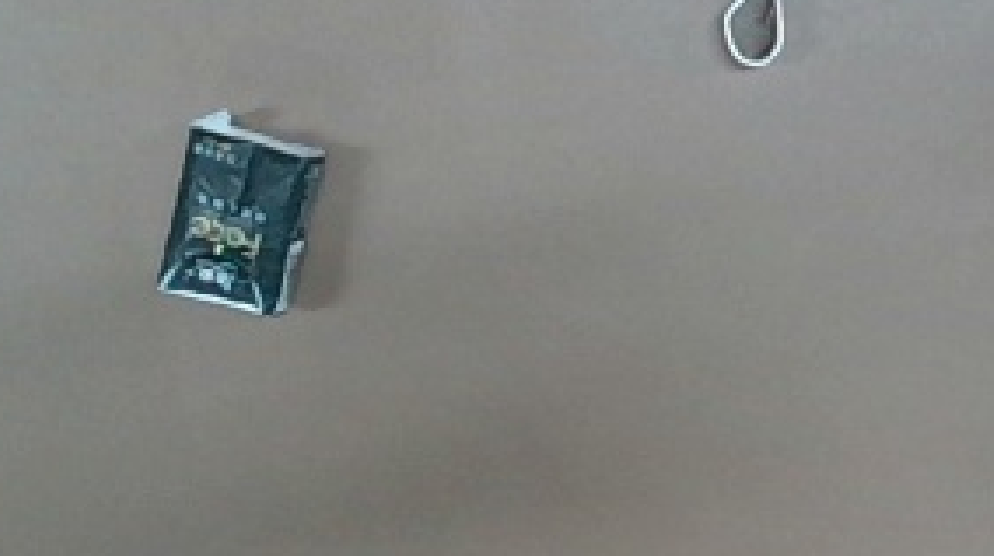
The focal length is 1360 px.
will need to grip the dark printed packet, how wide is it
2.2 in

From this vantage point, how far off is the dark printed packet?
23.0 in

